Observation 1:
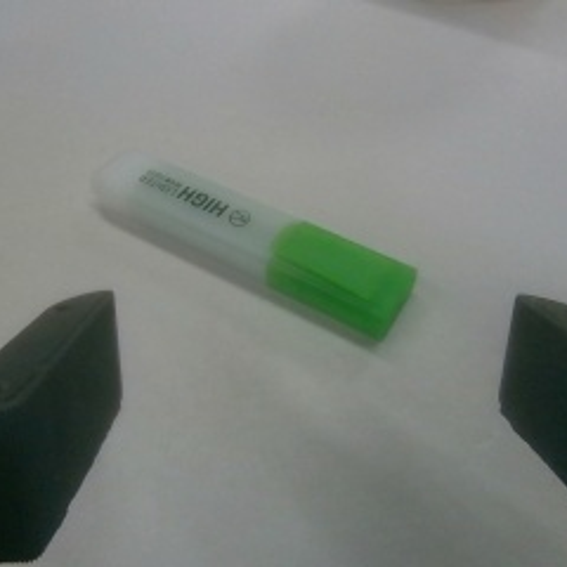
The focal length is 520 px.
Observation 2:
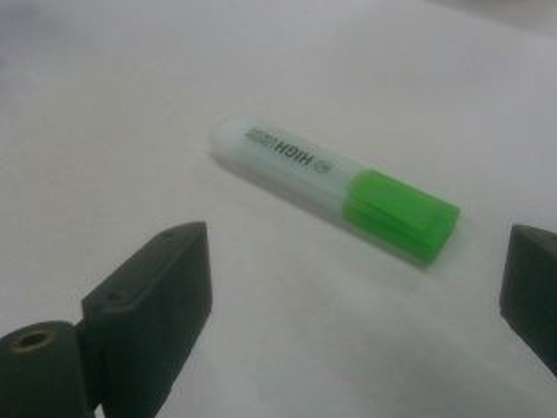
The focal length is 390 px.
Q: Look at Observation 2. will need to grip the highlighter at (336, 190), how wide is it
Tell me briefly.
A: roughly 2.4 centimetres
